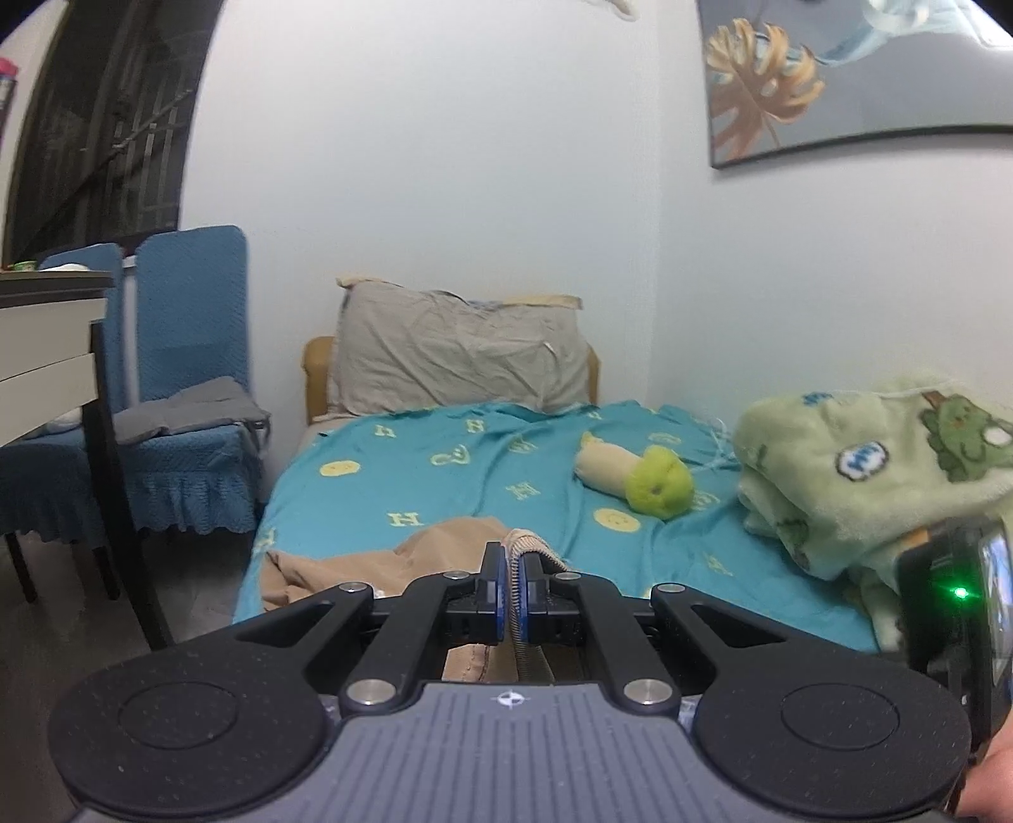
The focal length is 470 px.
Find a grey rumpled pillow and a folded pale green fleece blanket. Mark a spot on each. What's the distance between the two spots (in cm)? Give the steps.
Grey rumpled pillow: pixel (459, 351), depth: about 114.5 cm
Folded pale green fleece blanket: pixel (868, 468), depth: about 41.2 cm
Offset in the image plane: about 57.6 cm
Depth offset = 114.5 - 41.2 = 73.3 cm
Straight-line distance = sqrt(offset in the image plane^2 + depth offset^2) = sqrt(57.6^2 + 73.3^2) = 93.2 cm
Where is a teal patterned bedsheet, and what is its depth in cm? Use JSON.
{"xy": [482, 471], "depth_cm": 76.5}
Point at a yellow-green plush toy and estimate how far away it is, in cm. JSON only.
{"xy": [637, 478], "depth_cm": 67.9}
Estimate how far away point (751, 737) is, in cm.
4.6
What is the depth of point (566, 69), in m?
1.19
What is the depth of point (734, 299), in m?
1.17
